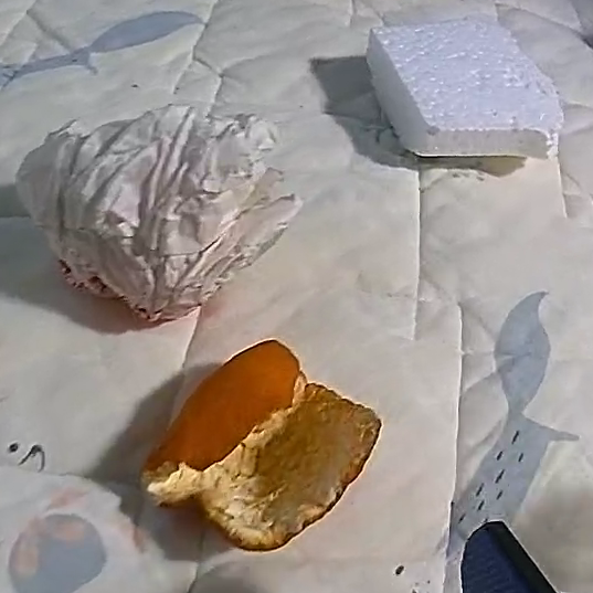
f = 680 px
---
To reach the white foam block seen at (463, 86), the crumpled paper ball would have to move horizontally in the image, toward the right.
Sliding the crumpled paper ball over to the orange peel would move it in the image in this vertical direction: down.
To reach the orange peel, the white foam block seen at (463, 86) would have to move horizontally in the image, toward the left.
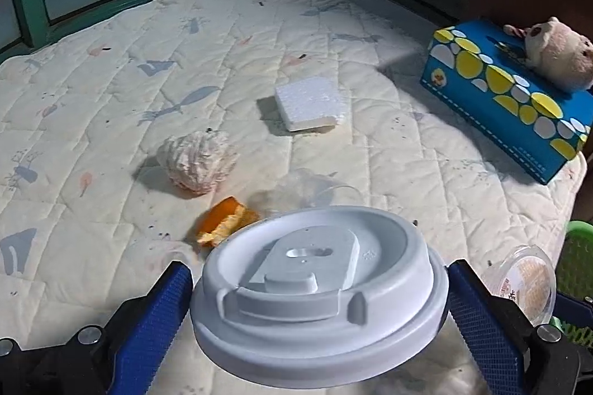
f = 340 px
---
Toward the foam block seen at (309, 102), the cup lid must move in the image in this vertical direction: up.
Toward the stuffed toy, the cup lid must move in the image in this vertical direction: up.
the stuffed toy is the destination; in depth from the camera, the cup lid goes farther
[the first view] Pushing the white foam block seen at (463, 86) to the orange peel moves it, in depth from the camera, closer
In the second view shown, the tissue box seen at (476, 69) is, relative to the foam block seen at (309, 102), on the right.
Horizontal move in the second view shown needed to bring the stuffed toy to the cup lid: left.
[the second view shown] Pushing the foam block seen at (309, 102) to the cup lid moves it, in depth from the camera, closer
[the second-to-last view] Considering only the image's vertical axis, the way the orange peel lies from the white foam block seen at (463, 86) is down.
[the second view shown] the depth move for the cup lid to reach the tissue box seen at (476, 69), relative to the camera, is farther
